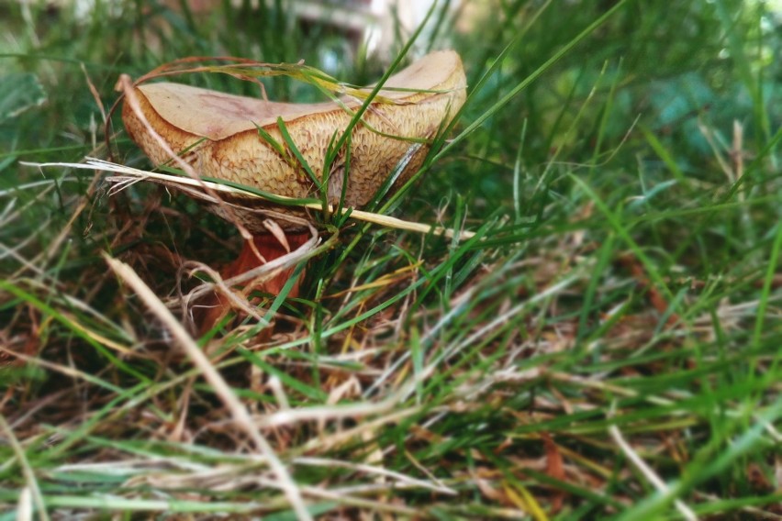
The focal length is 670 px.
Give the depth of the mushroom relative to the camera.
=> 16.9 cm.
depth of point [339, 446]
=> 15.8 cm.
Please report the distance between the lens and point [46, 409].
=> 19.1 cm.
